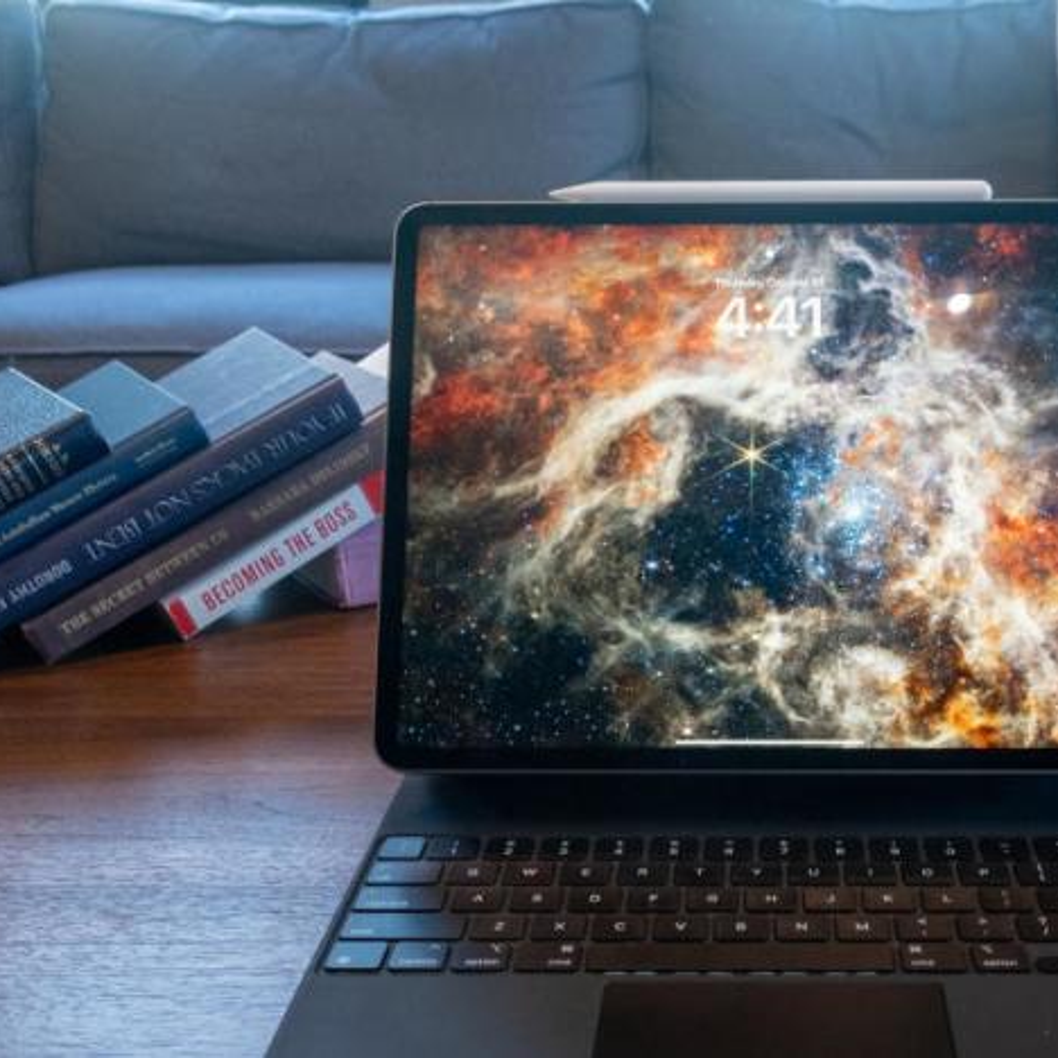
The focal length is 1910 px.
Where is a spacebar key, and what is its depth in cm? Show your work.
Pixel: (742, 959)
Endpoints: (588, 959), (894, 959)
Apparent span = 894 - 588 = 306 px
Actual span ≈ 9.2 cm
Distance = focal length × actual span / apparent span = 1910 × 9.2 / 306 = 57.4 cm
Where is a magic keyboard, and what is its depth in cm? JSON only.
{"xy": [776, 905], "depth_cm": 60.0}
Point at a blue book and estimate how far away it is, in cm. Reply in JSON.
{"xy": [240, 457], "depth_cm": 81.3}
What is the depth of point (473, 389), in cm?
69.5
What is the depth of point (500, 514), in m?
0.688
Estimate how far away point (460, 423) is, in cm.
69.2
